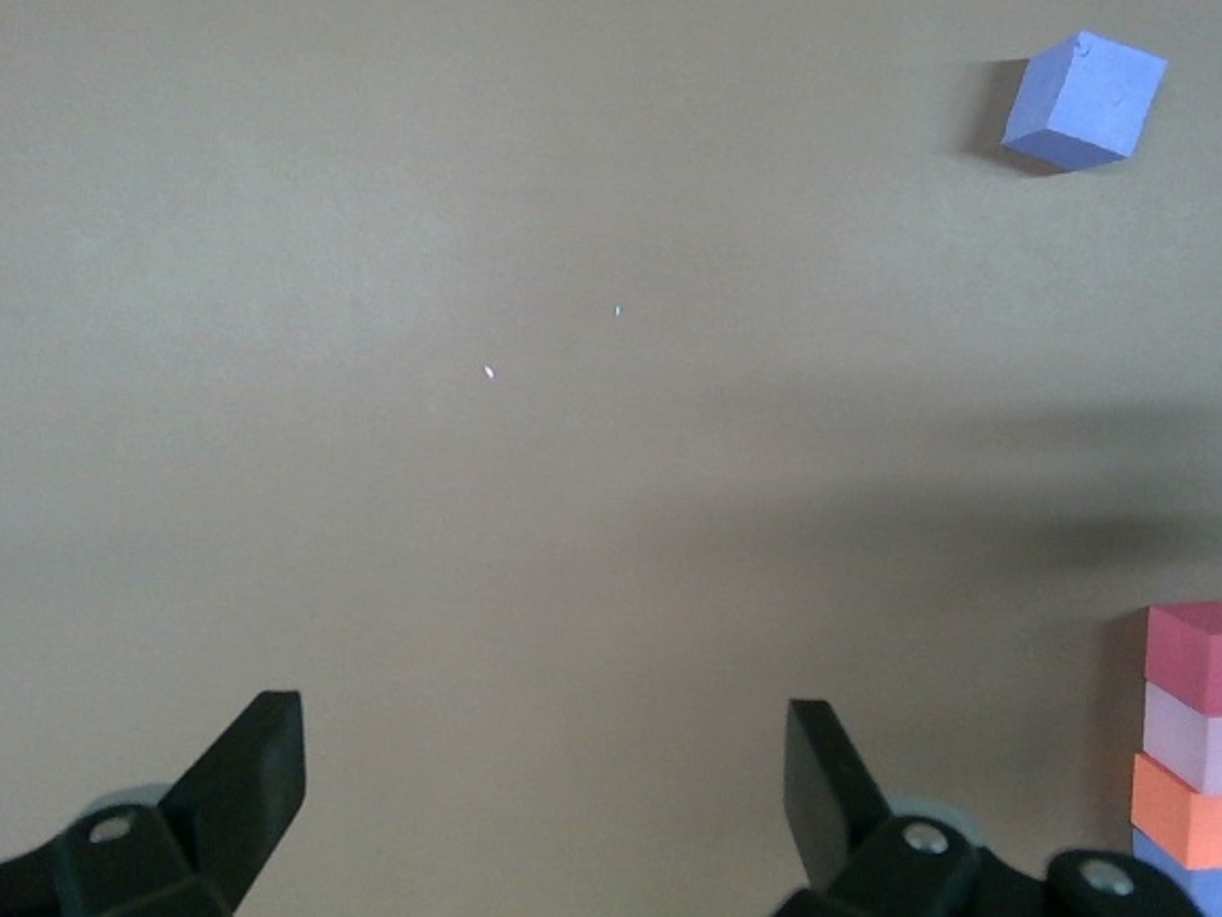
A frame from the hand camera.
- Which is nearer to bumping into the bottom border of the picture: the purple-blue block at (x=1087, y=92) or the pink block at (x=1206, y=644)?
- The pink block.
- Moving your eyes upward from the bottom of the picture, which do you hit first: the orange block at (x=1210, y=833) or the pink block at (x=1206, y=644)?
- The orange block.
